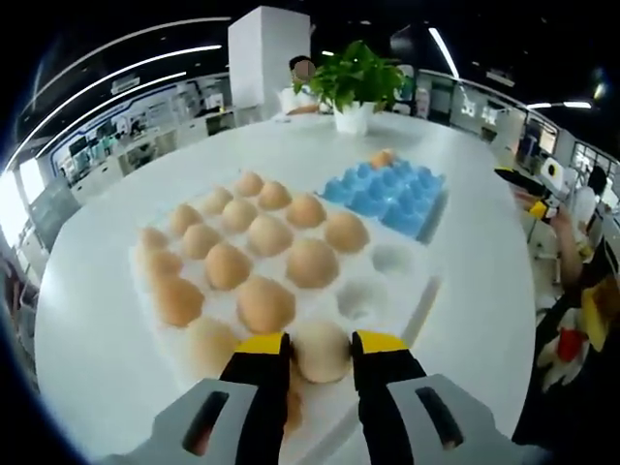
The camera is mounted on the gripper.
The depth at the spot at pixel column 418, row 187 is 11 in.
Measured in 3D, the distance from the spot at pixel column 151, row 284 to the spot at pixel column 418, row 187 is 14 in.
As the crow flies, the spot at pixel column 237, row 210 to the spot at pixel column 333, row 231 is 4 in.
